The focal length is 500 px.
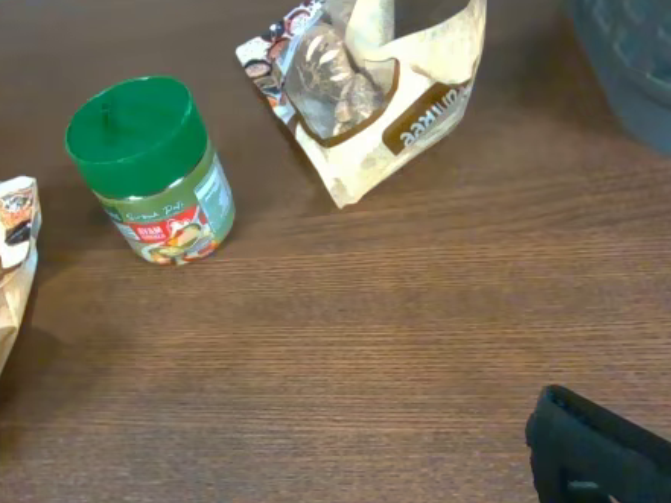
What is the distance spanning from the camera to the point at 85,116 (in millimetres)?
233

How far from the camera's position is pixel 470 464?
7.99 inches

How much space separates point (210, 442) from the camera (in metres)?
0.217

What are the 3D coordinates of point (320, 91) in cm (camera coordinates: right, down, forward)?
(-1.1, -10.5, 32.3)

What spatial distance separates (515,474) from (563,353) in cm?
5.8

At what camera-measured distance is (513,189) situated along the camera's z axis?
0.933ft

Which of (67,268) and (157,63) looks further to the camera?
(157,63)

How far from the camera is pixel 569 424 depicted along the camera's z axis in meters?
0.088

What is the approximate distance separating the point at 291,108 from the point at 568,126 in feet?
0.572

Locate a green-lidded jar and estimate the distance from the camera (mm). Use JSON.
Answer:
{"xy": [148, 169], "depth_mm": 219}

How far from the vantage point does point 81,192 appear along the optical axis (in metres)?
0.326

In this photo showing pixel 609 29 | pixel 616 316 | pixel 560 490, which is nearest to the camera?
pixel 560 490

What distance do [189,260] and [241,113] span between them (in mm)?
134

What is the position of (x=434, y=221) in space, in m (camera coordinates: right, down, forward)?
(0.053, -0.017, 0.278)

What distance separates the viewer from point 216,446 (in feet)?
0.707

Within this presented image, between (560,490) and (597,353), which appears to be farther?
(597,353)

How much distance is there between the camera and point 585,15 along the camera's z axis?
0.329 metres

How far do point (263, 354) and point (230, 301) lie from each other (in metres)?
0.038
